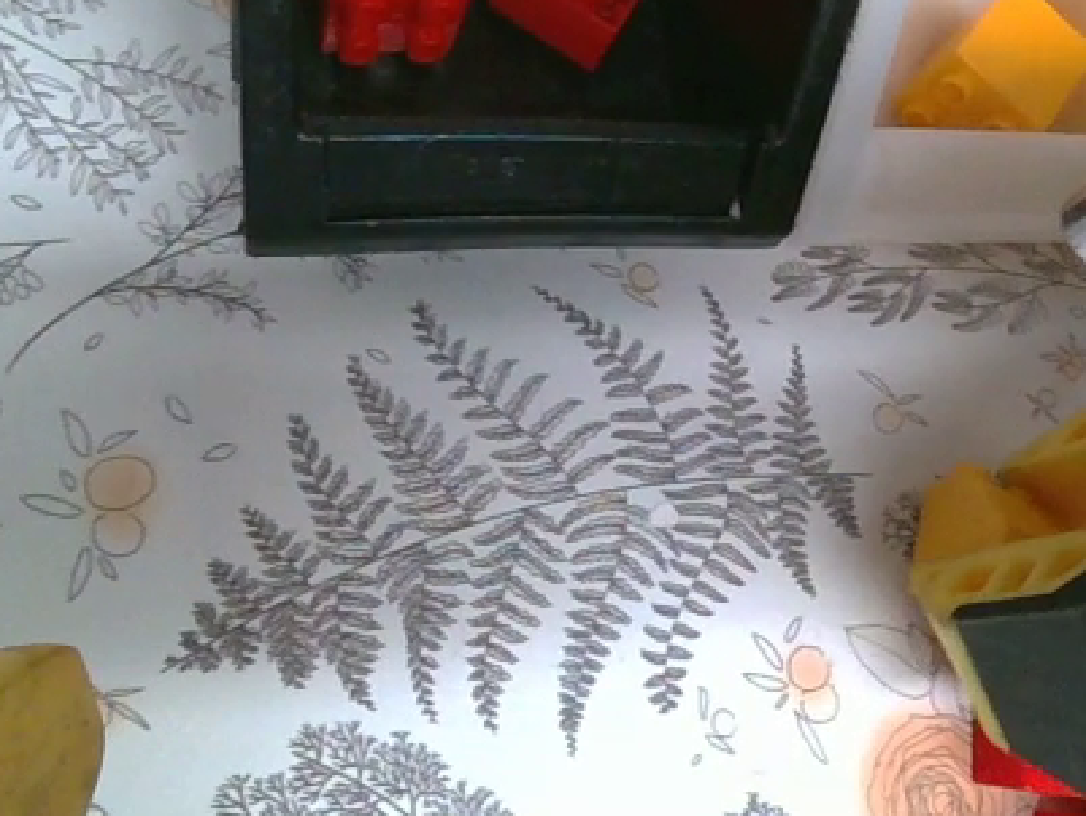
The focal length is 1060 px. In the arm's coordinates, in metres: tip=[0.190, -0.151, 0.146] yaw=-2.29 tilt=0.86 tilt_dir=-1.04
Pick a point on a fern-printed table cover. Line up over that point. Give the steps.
Fern-printed table cover: pixel (471, 576)
Spot straight below the gripper: (387, 691)
Offset right in the picture ≈ 0.016 m
Offset up in the picture ≈ 0.022 m
Picture right, in the arm's axes = (cos(yaw), sin(yaw)) = (cos(-2.29), sin(-2.29)) = (-0.659, -0.752)
Picture up, in the arm's axes = (-sin(yaw), cos(yaw)) = (0.752, -0.659)
Move = offset right · picture right + offset up · picture up = 0.016 · (-0.659, -0.752) + 0.022 · (0.752, -0.659) = (0.006, -0.027) m
New position = tip + move = (0.190, -0.151) + (0.006, -0.027) = (0.196, -0.178) m
Length of the move = √(0.006² + (-0.027)²) = 0.028 m
Lined up already (within 0.02 m)? 0.028 ≥ 0.02, so no
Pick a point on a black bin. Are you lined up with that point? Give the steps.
Black bin: pixel (682, 144)
Spot straight below the gripper: (387, 691)
Offset right in the picture ≈ 0.048 m
Offset up in the picture ≈ 0.106 m
Picture right, in the arm's axes = (cos(yaw), sin(yaw)) = (cos(-2.29), sin(-2.29)) = (-0.659, -0.752)
Picture up, in the arm's axes = (-sin(yaw), cos(yaw)) = (0.752, -0.659)
Move = offset right · picture right + offset up · picture up = 0.048 · (-0.659, -0.752) + 0.106 · (0.752, -0.659) = (0.048, -0.106) m
New position = tip + move = (0.190, -0.151) + (0.048, -0.106) = (0.238, -0.257) m
Length of the move = √(0.048² + (-0.106)²) = 0.116 m
Lined up (within 0.02 m)? 0.116 ≥ 0.02, so no
